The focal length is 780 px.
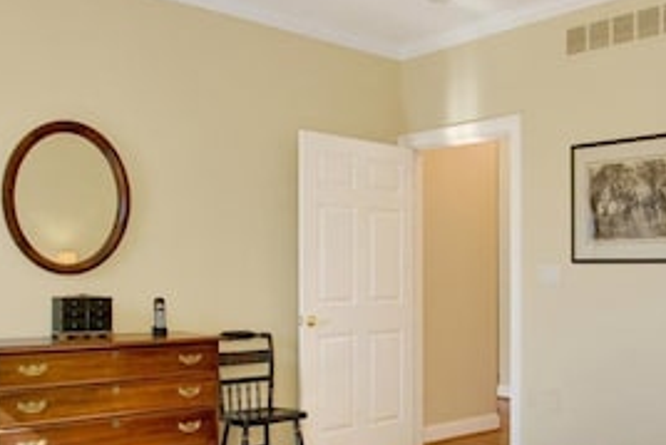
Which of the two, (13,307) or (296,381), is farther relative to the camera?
(296,381)

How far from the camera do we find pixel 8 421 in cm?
347

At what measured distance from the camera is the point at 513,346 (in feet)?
14.9

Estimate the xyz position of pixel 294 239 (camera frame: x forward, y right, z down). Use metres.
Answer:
(4.94, -0.21, 0.12)

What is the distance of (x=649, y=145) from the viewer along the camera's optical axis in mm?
3856

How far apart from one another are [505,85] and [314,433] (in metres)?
2.43

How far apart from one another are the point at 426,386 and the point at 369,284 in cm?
104

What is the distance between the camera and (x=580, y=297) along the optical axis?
13.7 feet

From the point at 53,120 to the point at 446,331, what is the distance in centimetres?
299

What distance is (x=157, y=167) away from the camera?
176 inches

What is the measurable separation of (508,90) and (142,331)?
8.22 ft

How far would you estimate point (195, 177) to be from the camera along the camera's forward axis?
15.1ft

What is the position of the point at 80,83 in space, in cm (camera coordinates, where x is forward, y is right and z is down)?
(427, -122, -68)

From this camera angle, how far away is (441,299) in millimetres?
5748

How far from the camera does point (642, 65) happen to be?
3.93 meters

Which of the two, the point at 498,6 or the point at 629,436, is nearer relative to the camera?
the point at 629,436

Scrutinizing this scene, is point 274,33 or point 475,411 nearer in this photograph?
point 274,33

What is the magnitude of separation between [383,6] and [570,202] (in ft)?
5.24

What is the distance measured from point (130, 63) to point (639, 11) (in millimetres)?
2697

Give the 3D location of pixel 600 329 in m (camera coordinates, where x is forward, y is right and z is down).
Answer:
(4.05, 1.47, 0.59)

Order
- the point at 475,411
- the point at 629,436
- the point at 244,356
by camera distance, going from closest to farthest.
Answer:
the point at 629,436 < the point at 244,356 < the point at 475,411

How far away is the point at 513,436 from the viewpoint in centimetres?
450

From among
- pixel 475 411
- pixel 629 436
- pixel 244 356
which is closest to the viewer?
pixel 629 436
